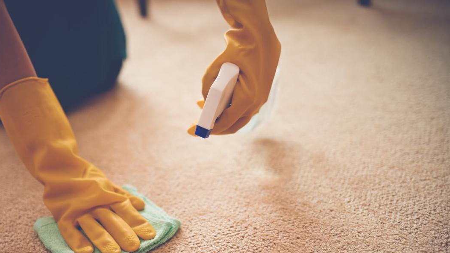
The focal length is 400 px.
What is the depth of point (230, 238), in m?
0.539
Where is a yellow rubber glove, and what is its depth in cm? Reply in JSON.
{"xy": [69, 172], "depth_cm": 55.5}
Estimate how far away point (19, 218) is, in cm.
58.9
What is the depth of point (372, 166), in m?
0.634
